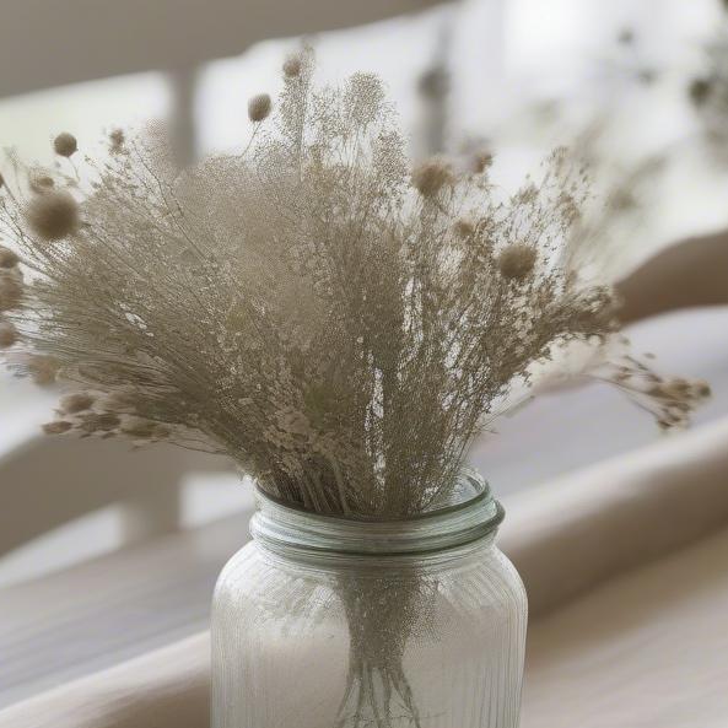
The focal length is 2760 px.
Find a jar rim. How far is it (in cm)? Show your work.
Position in the image: (383, 534)
Edge pixels: (252, 534), (501, 517)
Apparent size = √((501 − 252)² + (534 − 517)²) = 250 px
Real size ≈ 8.8 cm
Depth = focal length × real size ÷ apparent size = 2760 × 8.8 ÷ 250 = 97.2 cm
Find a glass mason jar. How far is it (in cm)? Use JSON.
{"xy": [366, 716], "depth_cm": 101.4}
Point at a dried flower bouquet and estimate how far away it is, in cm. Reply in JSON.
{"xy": [292, 333], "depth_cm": 94.4}
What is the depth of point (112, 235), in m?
0.951
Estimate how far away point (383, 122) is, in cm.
93.7
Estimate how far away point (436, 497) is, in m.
0.985
